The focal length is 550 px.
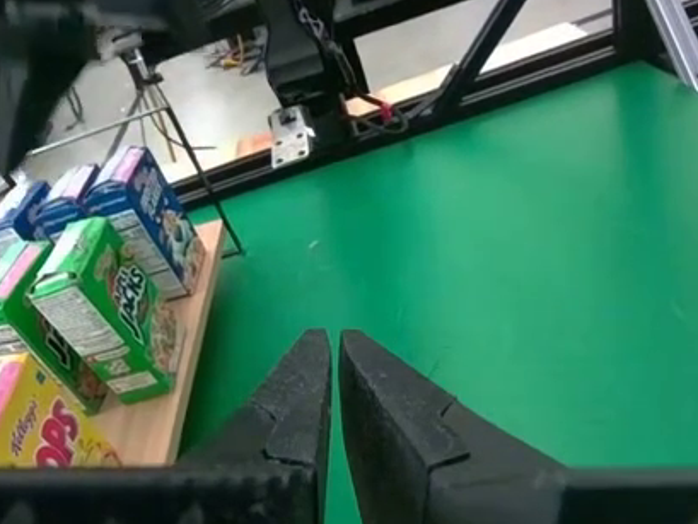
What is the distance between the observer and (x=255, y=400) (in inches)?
2.91

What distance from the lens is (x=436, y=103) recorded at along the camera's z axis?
0.674 m

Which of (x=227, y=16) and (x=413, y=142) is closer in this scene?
(x=413, y=142)

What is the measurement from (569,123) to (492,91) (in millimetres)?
110

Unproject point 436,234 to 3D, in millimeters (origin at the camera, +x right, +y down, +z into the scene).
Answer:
(79, -26, 532)

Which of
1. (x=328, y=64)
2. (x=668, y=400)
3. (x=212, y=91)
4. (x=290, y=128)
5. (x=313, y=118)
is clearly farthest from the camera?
(x=212, y=91)

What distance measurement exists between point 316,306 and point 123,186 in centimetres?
19.6

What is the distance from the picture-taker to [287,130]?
29.89 inches

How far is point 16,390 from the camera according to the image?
267mm

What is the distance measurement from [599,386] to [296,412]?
0.349 m

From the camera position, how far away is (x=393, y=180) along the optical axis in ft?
2.059

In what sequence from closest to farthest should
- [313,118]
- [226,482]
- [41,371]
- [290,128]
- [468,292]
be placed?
[226,482]
[41,371]
[468,292]
[313,118]
[290,128]

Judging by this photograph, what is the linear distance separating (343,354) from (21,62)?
23.9 centimetres

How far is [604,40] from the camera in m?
0.698

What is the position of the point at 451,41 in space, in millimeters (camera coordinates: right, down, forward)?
(520, -1142, 2924)

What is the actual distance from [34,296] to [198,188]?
1.344 feet

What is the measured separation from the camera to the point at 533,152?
1.942ft

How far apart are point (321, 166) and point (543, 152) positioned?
257 millimetres

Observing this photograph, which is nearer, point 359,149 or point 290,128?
point 359,149

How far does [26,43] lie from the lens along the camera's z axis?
0.236 meters

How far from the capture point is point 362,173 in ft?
2.151

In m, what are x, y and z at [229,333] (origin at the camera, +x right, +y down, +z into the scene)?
(-0.111, 0.066, 0.503)

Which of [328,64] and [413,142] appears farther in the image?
[413,142]
